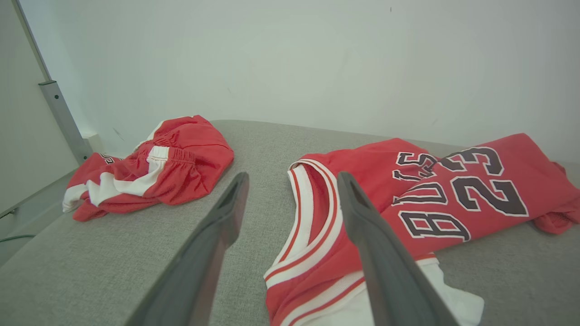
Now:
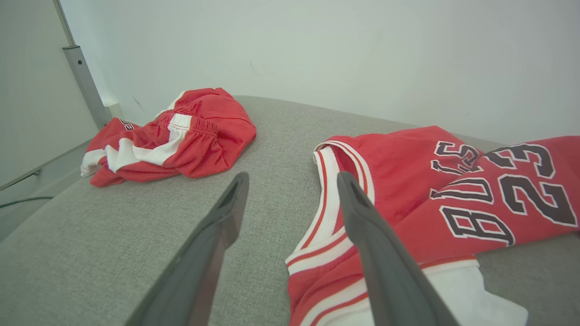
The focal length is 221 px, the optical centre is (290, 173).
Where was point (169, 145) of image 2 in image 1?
[149, 176]
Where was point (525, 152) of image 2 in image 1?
[474, 154]
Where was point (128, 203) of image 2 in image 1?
[111, 235]
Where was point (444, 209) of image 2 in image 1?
[402, 214]
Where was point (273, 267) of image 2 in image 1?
[252, 284]
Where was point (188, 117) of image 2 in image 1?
[166, 149]
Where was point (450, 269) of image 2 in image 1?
hidden
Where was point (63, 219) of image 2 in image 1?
[47, 256]
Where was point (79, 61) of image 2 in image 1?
[56, 96]
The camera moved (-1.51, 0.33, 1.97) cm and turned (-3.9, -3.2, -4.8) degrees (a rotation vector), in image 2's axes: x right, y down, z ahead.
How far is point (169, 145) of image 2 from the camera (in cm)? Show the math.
Match in image 1: (149, 176)
Lens distortion: small
Without the rotation = (149, 176) rotated by (3.9, 3.2, 4.8) degrees = (166, 150)
Parallax in y = 150 - 145 = 5 px, too small to triangulate
Estimated depth ~ 22.5 cm
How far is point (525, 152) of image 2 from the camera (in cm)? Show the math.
Match in image 1: (474, 154)
Lens distortion: too large to triangulate
Estimated depth ~ 22.6 cm
